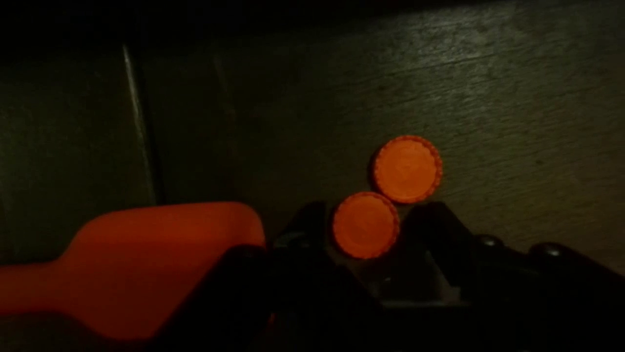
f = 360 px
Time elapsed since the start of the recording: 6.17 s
What's the z-distance of the spot at pixel x=495, y=28 from the camera? Roughly is fine.
=> 17 cm
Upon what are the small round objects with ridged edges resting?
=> On a dark wooden surface.
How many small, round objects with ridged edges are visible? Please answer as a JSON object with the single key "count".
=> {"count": 2}
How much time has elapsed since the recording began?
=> The elapsed time is 6.17 s.
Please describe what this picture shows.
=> The picture shows a dimly lit wooden surface bearing small, round, orange-red objects with ridged edges, a red spatula-like object at the left, and dark gripper fingers at the bottom.
